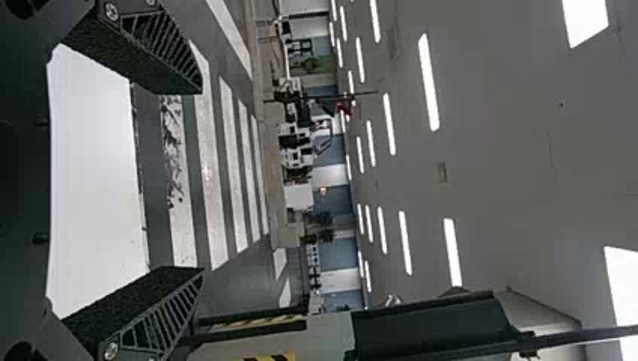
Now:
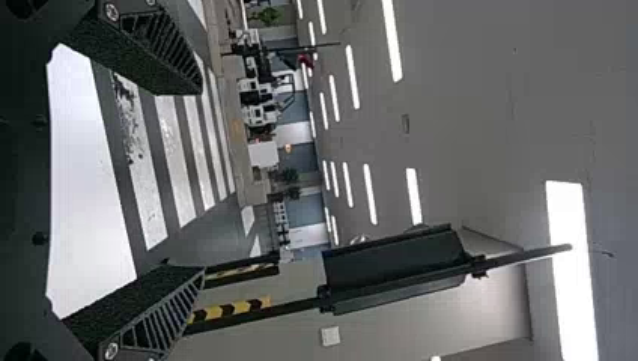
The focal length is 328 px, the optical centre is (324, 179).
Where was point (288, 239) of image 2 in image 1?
[319, 283]
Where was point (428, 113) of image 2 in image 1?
[467, 164]
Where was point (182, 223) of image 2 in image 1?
[214, 266]
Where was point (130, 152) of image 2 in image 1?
[171, 196]
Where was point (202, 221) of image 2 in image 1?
[234, 264]
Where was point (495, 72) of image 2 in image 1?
[540, 127]
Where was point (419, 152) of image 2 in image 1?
[457, 202]
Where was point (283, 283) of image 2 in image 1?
[310, 340]
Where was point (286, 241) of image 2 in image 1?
[317, 284]
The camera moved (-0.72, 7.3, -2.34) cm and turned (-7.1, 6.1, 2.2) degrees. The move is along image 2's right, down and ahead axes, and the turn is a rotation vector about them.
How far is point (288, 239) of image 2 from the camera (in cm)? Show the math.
Match in image 1: (319, 283)
Lens distortion: small
Corrected for the turn = (319, 283) rotated by (7.1, -6.1, -2.2) degrees = (288, 241)
Disparity in y = 241 - 239 = 2 px, too small to triangulate
Depth by eye ≈ 1555.9 cm
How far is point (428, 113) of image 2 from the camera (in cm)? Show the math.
Match in image 1: (467, 164)
Lens distortion: small
Corrected for the turn = (467, 164) rotated by (7.1, -6.1, -2.2) degrees = (427, 119)
Disparity in y = 119 - 113 = 6 px, too small to triangulate
Depth by eye ≈ 362.8 cm
